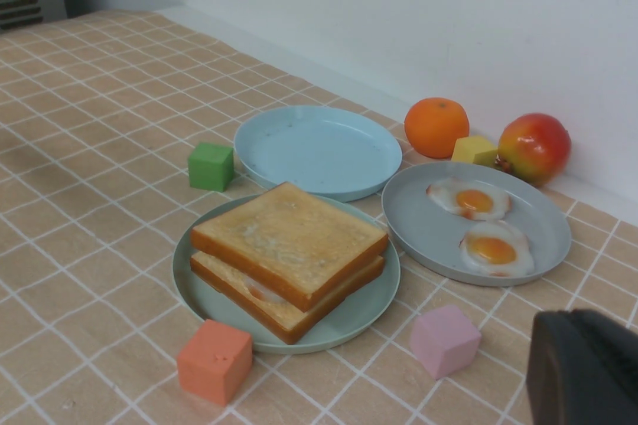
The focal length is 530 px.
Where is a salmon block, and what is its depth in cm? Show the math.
Location: (213, 359)
Endpoints: (199, 396), (229, 326)
Apparent size = √((229 - 199)² + (396 - 326)²) = 76 px
Physical size ≈ 4.8 cm
Distance from the camera = focal length × physical size / apparent size = 530 × 4.8 / 76 = 33.5 cm
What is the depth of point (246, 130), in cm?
61.4
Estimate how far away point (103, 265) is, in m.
0.442
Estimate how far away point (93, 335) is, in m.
0.386
